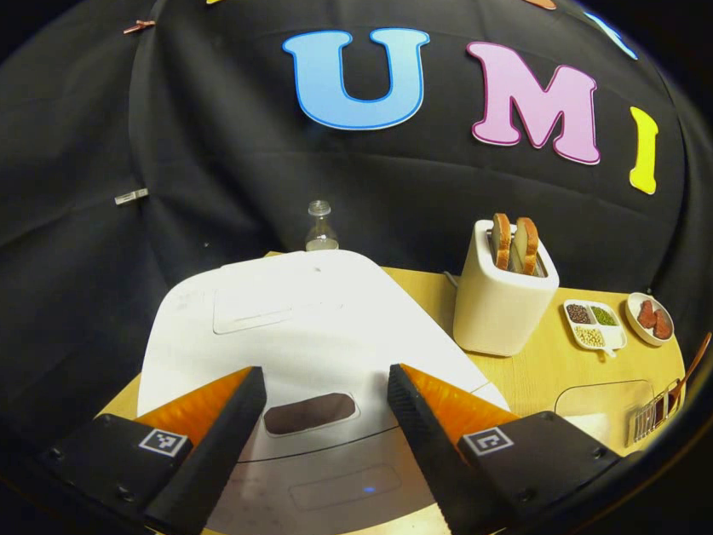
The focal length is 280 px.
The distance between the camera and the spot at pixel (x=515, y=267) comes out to 349 mm.
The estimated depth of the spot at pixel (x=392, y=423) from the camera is 132 mm.
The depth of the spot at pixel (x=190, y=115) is 516 mm.
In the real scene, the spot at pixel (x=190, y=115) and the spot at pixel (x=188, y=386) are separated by 739 mm, point to point.
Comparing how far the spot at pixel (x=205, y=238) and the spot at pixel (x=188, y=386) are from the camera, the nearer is the spot at pixel (x=188, y=386).
